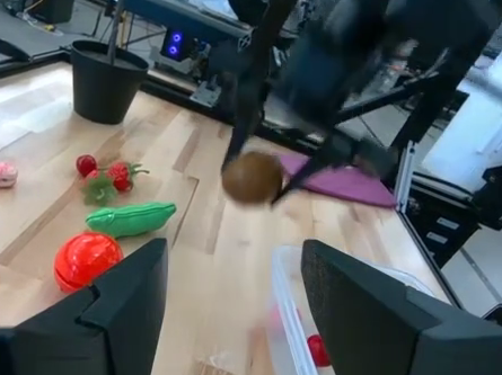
Q: how far away is the red ball near <90, 252> from the camera in this shot
Answer in centimeters. Return JSON.
A: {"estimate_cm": 28.4}
Q: how far away is the small red strawberry near <85, 160> from the camera in this shot
Answer in centimeters. Return JSON.
A: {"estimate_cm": 43.0}
Q: Relative to the hand, does the red ball near <90, 252> fall on the left or right? Return JSON.
A: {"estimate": "left"}
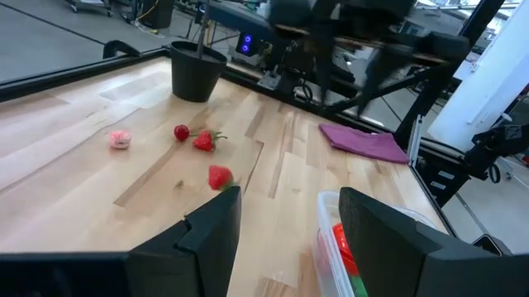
Q: how far away is the small red strawberry near <221, 176> from the camera in this shot
Answer in centimeters. Return JSON.
A: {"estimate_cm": 37.4}
Q: Relative to the hand, does the small red strawberry near <221, 176> fall on the left or right? Return JSON.
A: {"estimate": "left"}
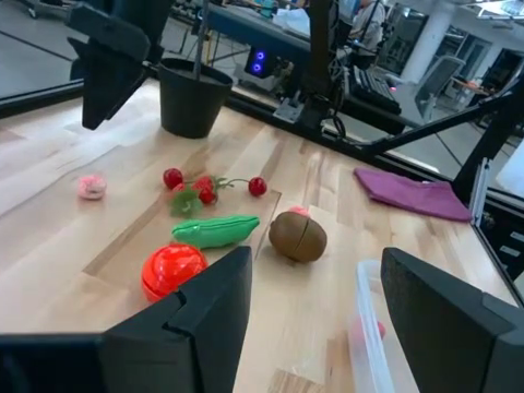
Q: how far away is the small red cherry near <257, 183> from the camera in this shot
Answer in centimeters. Return JSON.
A: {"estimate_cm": 48.9}
Q: Relative to the hand, does the green pepper near <213, 233> fall on the left or right? Return JSON.
A: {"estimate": "left"}
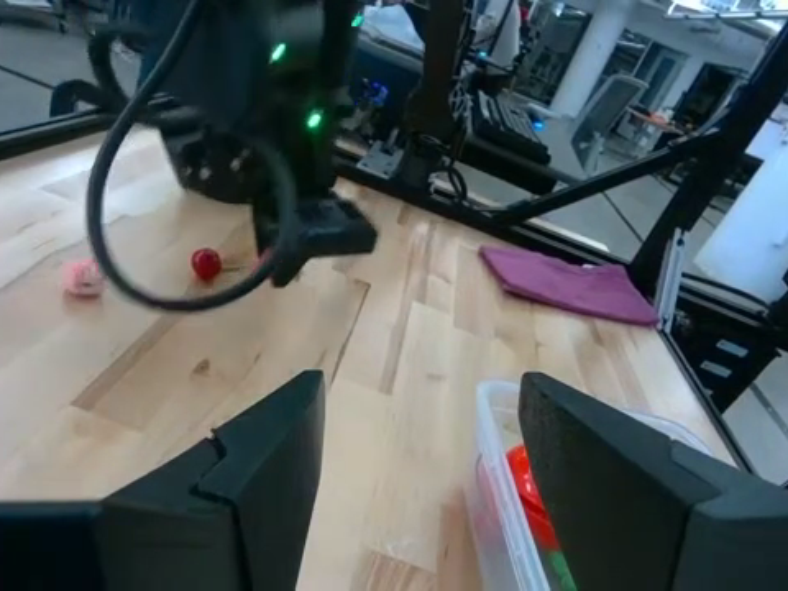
Q: how far away is the red ball near <204, 256> from the camera in this shot
Answer in centimeters. Return JSON.
A: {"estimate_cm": 43.0}
Q: Relative to the hand, does the red ball near <204, 256> fall on the left or right? Return JSON.
A: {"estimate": "left"}
